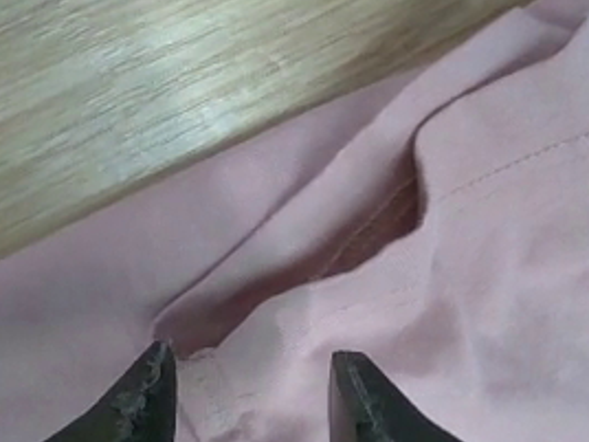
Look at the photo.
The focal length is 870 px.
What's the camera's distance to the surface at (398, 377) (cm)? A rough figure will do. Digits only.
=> 18
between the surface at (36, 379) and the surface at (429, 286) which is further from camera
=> surface at (429, 286)
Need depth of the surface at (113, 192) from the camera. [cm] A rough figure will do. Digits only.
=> 16
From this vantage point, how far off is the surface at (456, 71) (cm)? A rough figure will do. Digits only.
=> 16
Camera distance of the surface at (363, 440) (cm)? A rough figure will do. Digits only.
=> 10
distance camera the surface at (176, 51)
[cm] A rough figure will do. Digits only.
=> 16
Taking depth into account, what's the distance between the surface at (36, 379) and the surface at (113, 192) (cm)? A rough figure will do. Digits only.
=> 4
